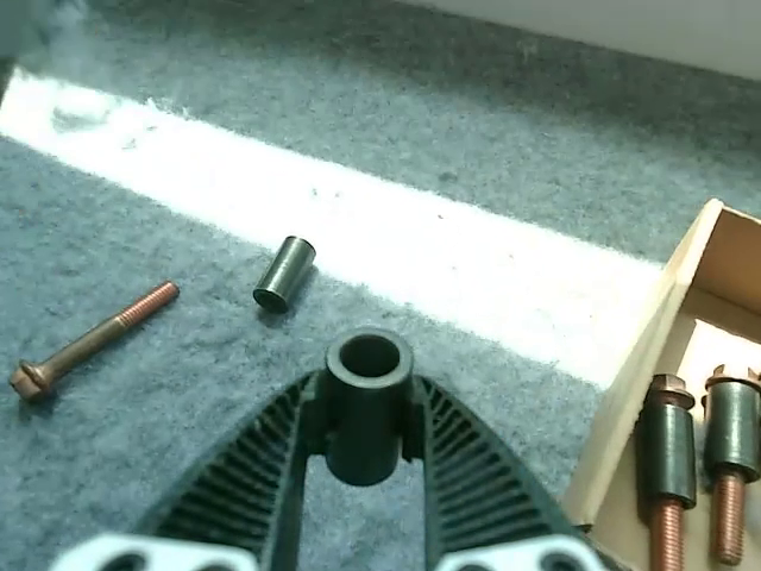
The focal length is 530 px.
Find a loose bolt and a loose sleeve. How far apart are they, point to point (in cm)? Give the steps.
Loose bolt: pixel (94, 339), depth ≈ 23.2 cm
Loose sleeve: pixel (283, 274), depth ≈ 24.6 cm
Difference in the image plane ≈ 8.3 cm
Depth difference = 24.6 − 23.2 = 1.4 cm
Total distance = √(difference in the image plane² + depth difference²) = √(8.3² + 1.4²) = 8.4 cm
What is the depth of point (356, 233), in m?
0.281
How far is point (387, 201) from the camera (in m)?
0.295
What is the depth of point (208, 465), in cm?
9.0
